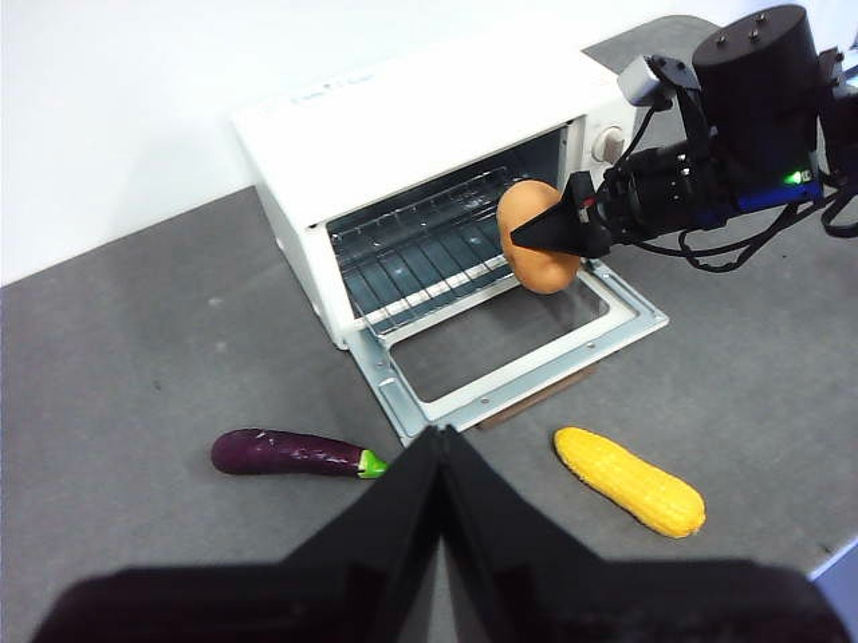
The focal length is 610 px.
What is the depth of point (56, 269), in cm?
80.3
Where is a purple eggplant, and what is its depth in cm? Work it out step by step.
Position in the image: (243, 449)
Edges: (212, 450), (374, 455)
Span in pixels = √((374 - 212)² + (455 - 450)²) = 162 px
Real span ≈ 15.3 cm
Depth = focal length · real span / span in pixels = 610 · 15.3 / 162 = 57.6 cm
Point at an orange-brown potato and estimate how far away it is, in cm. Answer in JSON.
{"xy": [543, 271], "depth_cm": 57.1}
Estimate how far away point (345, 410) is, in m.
0.624
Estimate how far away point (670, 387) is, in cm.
60.6
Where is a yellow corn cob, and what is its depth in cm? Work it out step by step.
Position in the image: (645, 489)
Edges: (615, 501), (640, 459)
Span in pixels = √((640 - 615)² + (501 - 459)²) = 49 px
Real span ≈ 4.2 cm
Depth = focal length · real span / span in pixels = 610 · 4.2 / 49 = 52.3 cm
